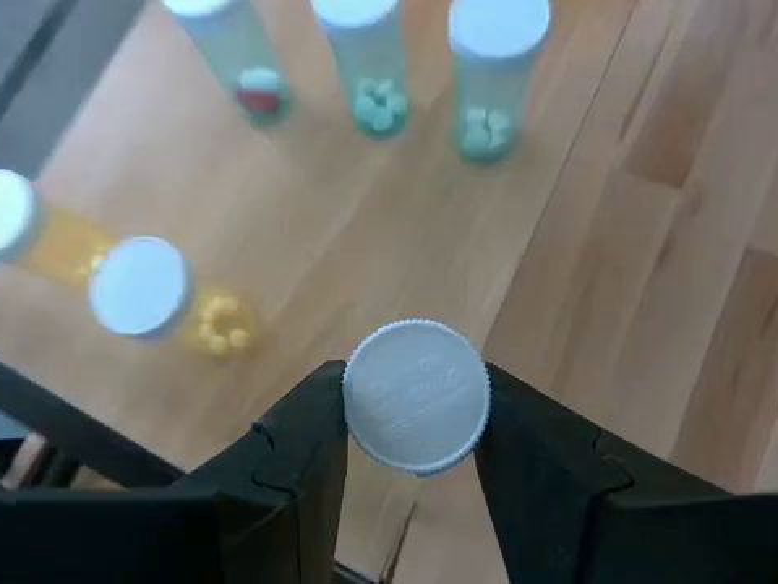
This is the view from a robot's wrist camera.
Own-frame vertical TCP shift toward the green bottles located at (498, 39):
up
the green bottles located at (498, 39) left-right offset from the gripper axis:
right: 24 millimeters
fingertips to the green bottles located at (498, 39) along approach axis:
57 millimeters
the bottle located at (414, 398) camera distance:
91 millimeters
